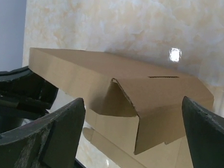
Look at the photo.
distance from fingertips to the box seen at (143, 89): 2 centimeters
